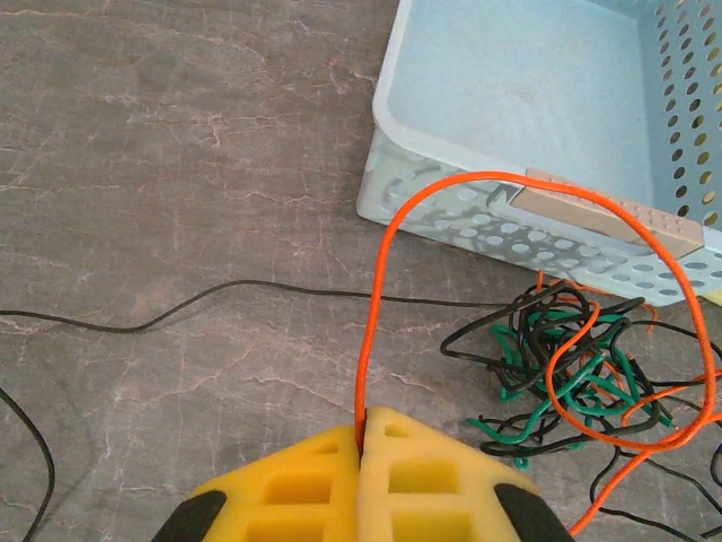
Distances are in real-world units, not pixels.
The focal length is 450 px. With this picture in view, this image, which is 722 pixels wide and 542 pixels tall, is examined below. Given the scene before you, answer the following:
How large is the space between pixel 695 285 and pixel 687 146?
0.114 meters

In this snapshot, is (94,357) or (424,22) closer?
(94,357)

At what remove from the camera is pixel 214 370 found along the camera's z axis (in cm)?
20.2

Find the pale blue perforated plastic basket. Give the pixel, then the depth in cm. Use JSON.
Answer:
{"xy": [450, 215], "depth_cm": 21.5}

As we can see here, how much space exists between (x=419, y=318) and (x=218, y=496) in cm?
17.8

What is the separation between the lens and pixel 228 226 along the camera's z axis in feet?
0.755

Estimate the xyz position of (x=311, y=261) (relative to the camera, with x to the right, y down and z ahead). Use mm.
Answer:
(-23, -6, 232)

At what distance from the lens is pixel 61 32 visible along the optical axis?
25.5 centimetres

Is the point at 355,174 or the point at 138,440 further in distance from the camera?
the point at 355,174

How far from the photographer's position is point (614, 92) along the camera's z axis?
330mm

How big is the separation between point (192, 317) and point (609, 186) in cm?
27.1

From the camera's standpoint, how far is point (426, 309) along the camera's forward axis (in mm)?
235

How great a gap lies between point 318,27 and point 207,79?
8.8 centimetres

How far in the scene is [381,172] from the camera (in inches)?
7.71

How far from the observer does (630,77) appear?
34.0cm

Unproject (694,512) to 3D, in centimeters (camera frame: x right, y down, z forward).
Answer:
(17.1, 12.1, 22.3)

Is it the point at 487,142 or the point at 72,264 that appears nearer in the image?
the point at 72,264

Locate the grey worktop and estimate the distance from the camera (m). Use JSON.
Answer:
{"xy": [169, 169], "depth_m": 0.236}

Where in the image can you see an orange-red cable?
(377,281)

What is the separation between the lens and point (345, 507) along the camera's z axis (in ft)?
0.198
